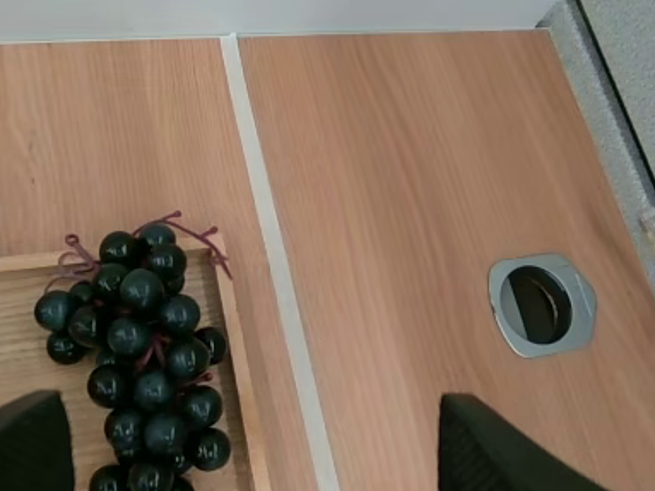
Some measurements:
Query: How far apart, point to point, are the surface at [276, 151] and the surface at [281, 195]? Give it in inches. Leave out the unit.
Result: 1.3
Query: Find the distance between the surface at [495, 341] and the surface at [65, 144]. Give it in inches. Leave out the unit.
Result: 11.7
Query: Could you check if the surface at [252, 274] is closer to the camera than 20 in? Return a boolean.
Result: True
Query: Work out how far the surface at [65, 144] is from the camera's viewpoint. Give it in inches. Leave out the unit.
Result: 15.9
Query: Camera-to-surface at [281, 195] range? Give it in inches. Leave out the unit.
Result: 16.9
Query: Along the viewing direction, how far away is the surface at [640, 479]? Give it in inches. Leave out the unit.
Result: 16.8
